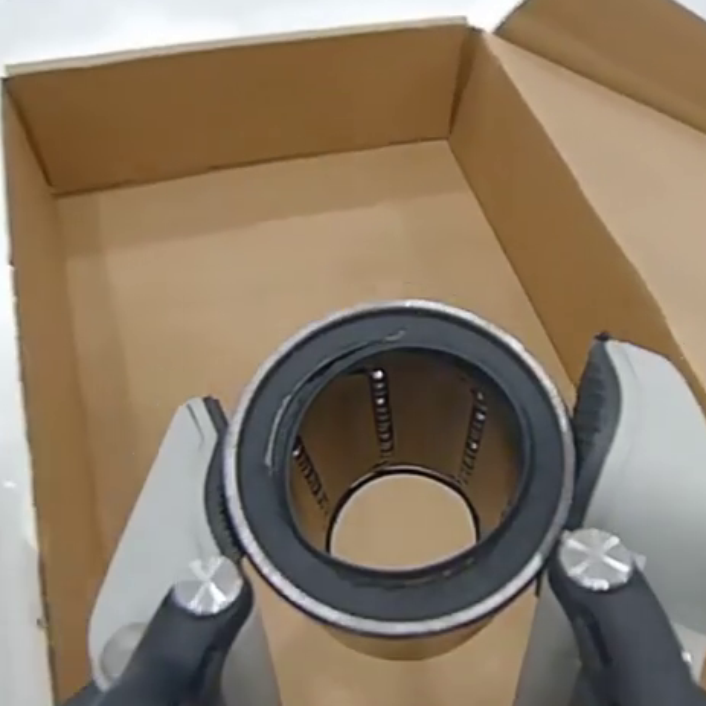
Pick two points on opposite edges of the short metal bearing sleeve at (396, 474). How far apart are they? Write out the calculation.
Physical span ~ 5.0 cm
Edges: (304, 614), (495, 327)
Span in the image = sqrt((495 - 304)**2 + (614 - 327)**2) = 345 px
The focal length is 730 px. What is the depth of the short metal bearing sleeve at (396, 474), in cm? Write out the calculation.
Depth = focal length * physical span / span in the image = 730 * 5.0 / 345 = 10.6 cm
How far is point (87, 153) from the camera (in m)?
0.332
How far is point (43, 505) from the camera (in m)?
0.208
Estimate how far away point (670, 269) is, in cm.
28.7
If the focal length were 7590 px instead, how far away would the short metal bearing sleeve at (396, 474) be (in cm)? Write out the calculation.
Depth = focal length * physical span / span in the image = 7590 * 5.0 / 345 = 110.0 cm
